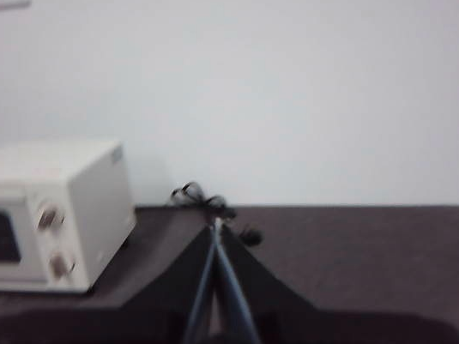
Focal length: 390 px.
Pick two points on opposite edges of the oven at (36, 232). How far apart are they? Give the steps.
True size ≈ 25.1 cm
Endpoints: (36, 143), (36, 291)
Apparent size = 291 − 143 = 148 px
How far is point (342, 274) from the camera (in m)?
0.61
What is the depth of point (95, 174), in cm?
59.5
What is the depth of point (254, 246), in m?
0.71
